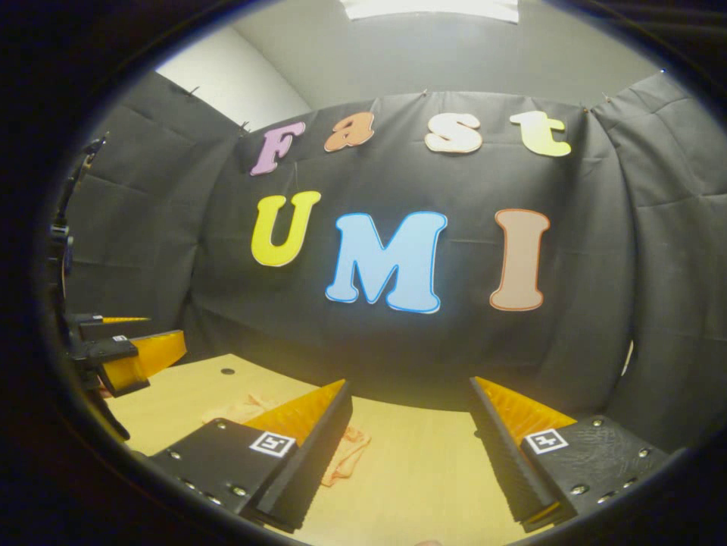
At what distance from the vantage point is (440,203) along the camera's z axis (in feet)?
2.076

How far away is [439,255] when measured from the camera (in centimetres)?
61.3

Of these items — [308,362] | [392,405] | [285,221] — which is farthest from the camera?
[285,221]

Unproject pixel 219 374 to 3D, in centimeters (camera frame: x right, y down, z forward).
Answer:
(-53.2, 38.9, 67.0)

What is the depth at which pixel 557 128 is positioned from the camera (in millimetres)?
452

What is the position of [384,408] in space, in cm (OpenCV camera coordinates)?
(4.4, 46.7, 63.1)

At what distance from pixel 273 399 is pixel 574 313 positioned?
92.6 cm

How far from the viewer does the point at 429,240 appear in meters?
0.626

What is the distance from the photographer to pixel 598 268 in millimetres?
425

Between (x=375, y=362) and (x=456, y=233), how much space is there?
0.475m

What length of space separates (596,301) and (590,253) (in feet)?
0.513

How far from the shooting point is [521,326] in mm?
534

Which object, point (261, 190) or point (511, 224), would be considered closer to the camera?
point (511, 224)

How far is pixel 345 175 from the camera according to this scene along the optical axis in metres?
0.788

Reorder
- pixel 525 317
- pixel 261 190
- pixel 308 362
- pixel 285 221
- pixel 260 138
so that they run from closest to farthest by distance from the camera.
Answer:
1. pixel 525 317
2. pixel 308 362
3. pixel 285 221
4. pixel 261 190
5. pixel 260 138

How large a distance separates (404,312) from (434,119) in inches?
29.73

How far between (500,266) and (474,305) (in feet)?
0.447

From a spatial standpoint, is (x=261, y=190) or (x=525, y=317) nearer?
(x=525, y=317)

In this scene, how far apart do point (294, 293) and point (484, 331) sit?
0.596 meters

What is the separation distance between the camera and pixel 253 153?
999mm

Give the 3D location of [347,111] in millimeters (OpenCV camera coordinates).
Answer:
(-119, -816, 852)

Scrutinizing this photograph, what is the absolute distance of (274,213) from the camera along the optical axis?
876 millimetres
